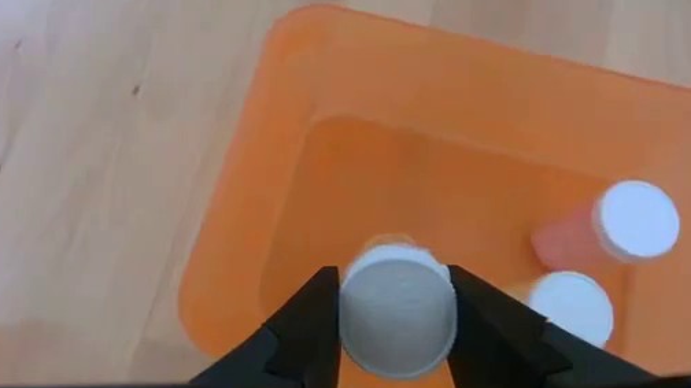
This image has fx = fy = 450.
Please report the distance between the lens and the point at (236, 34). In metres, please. 0.235 m
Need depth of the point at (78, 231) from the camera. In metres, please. 0.205 m
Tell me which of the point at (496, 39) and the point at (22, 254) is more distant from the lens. The point at (496, 39)
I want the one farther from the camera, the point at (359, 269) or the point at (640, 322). The point at (640, 322)
